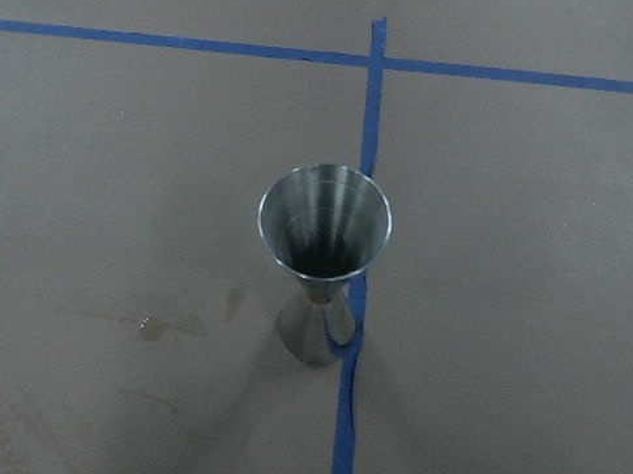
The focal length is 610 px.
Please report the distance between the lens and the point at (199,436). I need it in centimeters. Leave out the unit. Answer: 29.4
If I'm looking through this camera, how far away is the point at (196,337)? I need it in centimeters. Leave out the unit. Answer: 31.6
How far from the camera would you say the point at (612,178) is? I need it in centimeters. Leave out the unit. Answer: 36.9
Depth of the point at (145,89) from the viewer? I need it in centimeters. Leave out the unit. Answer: 39.2
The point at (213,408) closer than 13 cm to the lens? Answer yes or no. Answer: No
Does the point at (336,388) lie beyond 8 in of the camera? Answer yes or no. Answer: Yes
